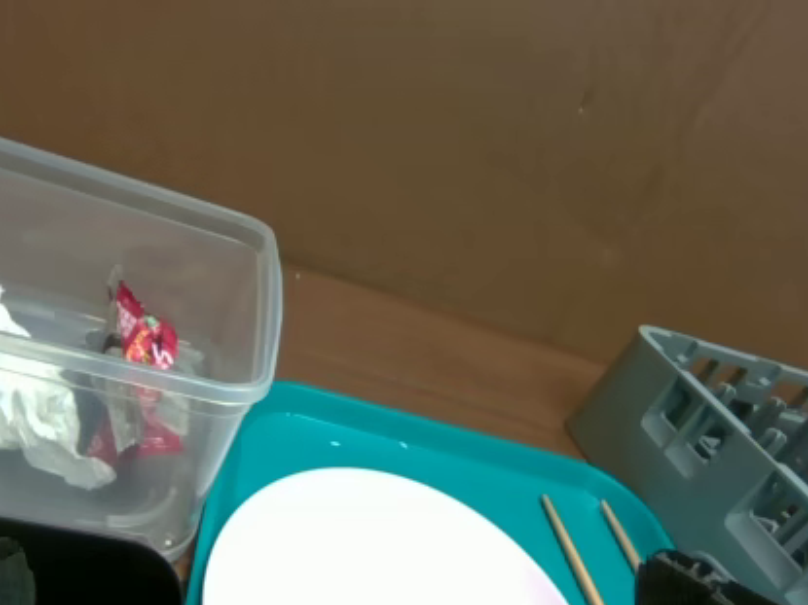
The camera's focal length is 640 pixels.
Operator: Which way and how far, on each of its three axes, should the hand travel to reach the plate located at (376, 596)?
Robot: 1.9 centimeters right / 16.5 centimeters down / 14.8 centimeters forward
